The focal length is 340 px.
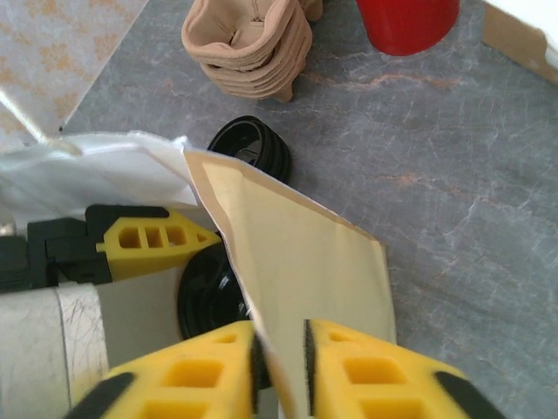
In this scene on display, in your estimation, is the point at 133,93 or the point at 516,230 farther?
the point at 133,93

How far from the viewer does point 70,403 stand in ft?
0.240

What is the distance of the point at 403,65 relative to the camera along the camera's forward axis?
0.348m

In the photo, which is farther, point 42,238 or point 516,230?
point 516,230

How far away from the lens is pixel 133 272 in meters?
0.167

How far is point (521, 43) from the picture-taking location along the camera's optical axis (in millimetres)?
272

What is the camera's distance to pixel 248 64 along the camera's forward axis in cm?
30.8

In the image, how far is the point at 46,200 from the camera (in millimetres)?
167

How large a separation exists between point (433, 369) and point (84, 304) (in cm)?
7.9

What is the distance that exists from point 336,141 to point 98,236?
0.270m

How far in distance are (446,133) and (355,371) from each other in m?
0.299

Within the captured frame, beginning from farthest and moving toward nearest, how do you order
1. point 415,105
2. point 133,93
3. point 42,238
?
1. point 133,93
2. point 415,105
3. point 42,238

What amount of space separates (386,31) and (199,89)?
0.870 ft

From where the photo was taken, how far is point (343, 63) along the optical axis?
0.381 metres

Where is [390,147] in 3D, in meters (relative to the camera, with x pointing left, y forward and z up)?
(-0.107, 0.337, 0.058)

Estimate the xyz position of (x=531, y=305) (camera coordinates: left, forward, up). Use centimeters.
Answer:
(-19.3, 26.1, -7.6)

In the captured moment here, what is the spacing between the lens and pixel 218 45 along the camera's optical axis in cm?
31.0
